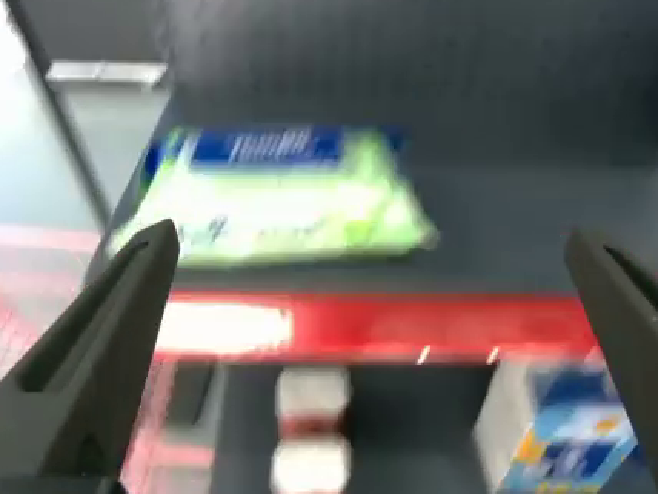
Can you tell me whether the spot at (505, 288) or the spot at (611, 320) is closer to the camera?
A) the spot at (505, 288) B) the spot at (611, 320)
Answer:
B
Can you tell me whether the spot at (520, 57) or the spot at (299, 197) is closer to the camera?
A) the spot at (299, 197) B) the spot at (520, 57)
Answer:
A
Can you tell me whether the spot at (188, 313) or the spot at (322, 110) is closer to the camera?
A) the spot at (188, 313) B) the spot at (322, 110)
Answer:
A
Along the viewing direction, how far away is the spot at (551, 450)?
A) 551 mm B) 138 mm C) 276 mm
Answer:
A
